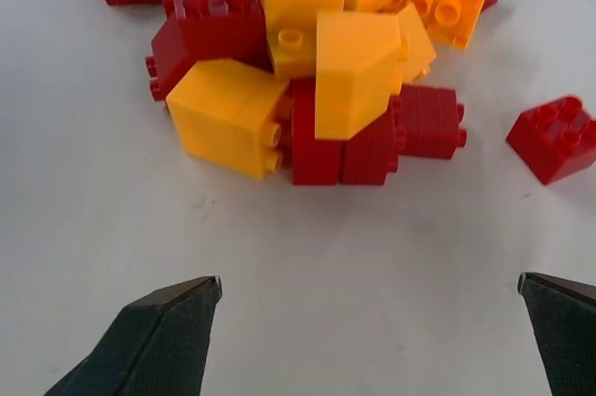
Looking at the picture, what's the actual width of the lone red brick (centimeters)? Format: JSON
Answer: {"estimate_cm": 3.4}
